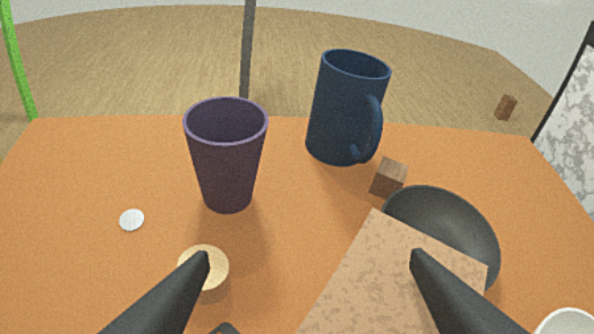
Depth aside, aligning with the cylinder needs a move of 6.3 centimeters to the left and 4.2 centimeters down.
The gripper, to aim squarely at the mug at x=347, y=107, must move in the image up.
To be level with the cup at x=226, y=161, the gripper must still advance 8.7 centimeters.
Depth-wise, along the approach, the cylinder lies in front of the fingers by 4.7 centimeters.
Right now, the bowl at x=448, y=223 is 20.9 centimeters from the gripper tips.
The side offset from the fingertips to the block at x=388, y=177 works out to 7.8 centimeters to the right.
